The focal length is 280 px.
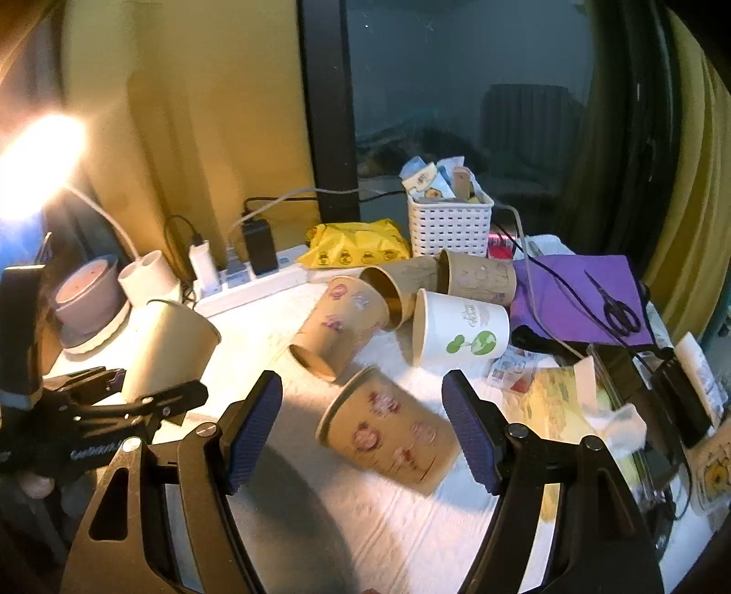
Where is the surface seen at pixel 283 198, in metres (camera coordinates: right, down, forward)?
(-0.097, -0.125, 0.324)

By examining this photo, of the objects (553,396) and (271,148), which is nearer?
(553,396)

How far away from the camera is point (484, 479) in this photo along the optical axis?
0.07m

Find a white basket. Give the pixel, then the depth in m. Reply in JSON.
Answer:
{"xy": [450, 224], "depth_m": 0.307}

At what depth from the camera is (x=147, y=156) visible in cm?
26.2

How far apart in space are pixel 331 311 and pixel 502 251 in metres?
0.23

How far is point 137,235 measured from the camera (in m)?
0.32

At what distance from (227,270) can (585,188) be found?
3.144 ft

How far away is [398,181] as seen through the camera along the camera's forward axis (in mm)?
423

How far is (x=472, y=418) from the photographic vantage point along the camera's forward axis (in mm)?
82

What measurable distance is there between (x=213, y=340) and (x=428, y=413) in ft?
0.54

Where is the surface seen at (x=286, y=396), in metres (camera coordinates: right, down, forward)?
(-0.070, 0.090, 0.247)

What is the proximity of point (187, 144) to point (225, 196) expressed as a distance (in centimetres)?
9.7

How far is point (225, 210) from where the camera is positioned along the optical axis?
34.1cm

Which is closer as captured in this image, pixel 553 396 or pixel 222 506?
pixel 222 506

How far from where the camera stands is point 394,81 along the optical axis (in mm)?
339

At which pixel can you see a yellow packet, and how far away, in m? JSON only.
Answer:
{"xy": [357, 246], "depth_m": 0.349}

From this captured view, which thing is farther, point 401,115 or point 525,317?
point 401,115

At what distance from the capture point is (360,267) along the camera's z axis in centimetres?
36.8
